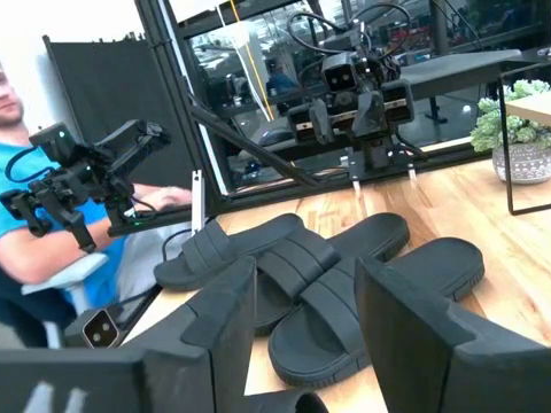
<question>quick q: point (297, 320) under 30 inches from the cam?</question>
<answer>Yep</answer>
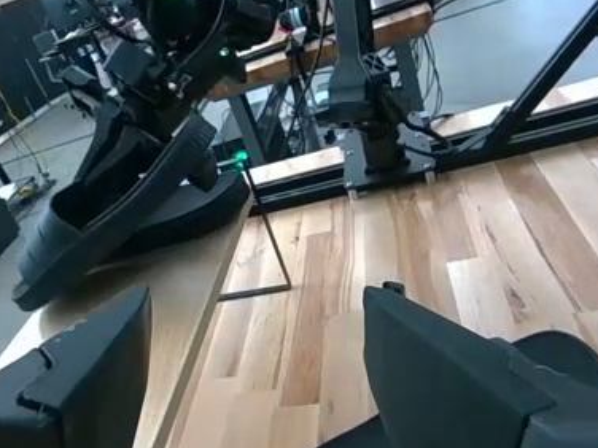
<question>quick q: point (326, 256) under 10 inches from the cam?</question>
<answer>Nope</answer>
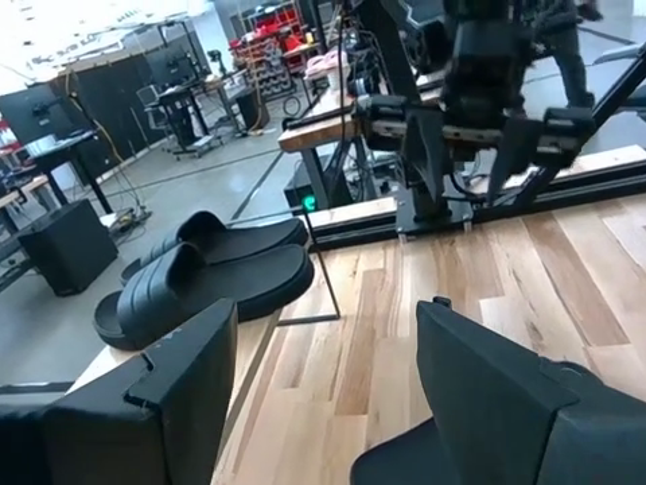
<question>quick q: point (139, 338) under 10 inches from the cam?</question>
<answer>Nope</answer>
